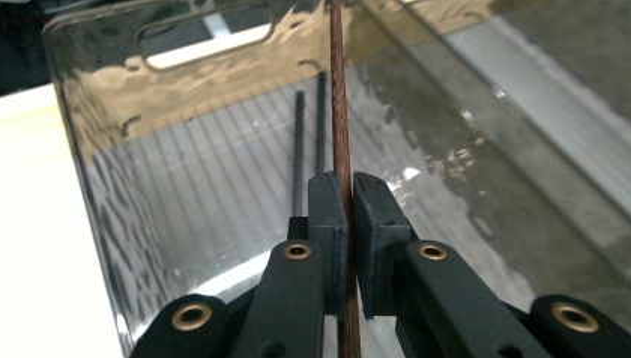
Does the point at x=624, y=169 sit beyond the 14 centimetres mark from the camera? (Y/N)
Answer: Y
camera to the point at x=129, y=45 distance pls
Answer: In this image, the depth of the point at x=129, y=45 is roughly 18.4 centimetres.
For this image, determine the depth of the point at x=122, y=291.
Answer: Relative to the camera, the point at x=122, y=291 sits at a depth of 10.3 centimetres.
